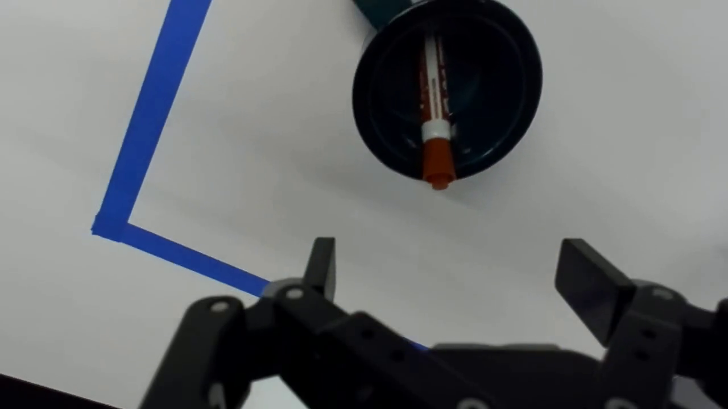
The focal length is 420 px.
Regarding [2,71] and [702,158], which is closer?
[2,71]

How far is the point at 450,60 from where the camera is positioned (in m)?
0.28

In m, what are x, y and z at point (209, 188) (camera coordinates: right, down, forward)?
(-0.133, -0.015, 0.354)

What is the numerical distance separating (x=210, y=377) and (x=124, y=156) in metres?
0.31

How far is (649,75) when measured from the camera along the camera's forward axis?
313mm

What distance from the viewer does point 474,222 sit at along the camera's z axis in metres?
0.38

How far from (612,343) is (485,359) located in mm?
27

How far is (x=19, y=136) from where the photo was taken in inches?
12.93

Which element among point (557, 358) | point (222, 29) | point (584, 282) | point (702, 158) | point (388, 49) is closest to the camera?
point (557, 358)

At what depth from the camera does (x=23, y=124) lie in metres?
0.32

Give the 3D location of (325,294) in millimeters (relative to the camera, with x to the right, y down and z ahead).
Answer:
(-12, 27, 126)

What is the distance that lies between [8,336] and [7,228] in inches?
5.68

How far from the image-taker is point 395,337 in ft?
0.30

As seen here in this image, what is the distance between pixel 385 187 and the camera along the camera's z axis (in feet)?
1.17

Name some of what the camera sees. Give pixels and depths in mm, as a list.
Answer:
- marker (437, 113): 241 mm

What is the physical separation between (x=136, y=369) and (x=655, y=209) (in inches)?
21.72

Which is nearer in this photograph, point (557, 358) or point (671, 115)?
point (557, 358)

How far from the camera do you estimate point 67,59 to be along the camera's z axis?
301 mm
